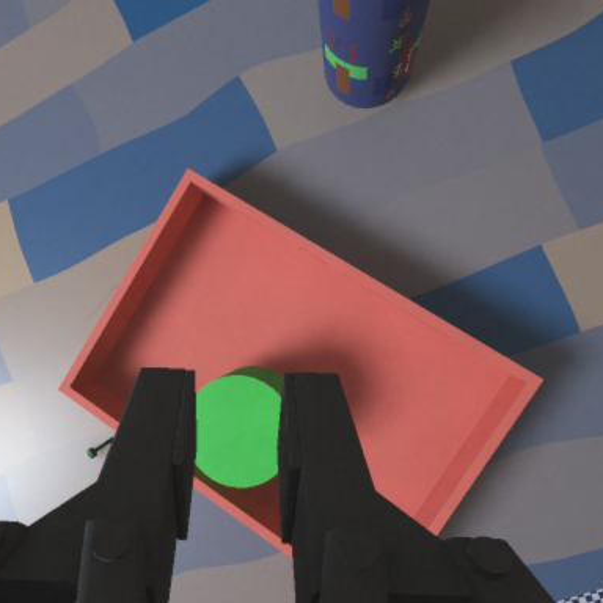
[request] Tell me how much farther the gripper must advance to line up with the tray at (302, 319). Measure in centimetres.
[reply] 21.1 centimetres forward.
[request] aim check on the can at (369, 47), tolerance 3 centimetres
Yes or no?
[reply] no
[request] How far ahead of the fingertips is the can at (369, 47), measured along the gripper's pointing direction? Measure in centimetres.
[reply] Still 21.5 centimetres.
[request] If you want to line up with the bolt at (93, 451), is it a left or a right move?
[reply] It's left for the bolt at (93, 451).
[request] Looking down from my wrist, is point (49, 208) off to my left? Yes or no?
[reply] yes
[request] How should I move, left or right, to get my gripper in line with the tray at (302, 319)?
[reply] For the tray at (302, 319), it's right.
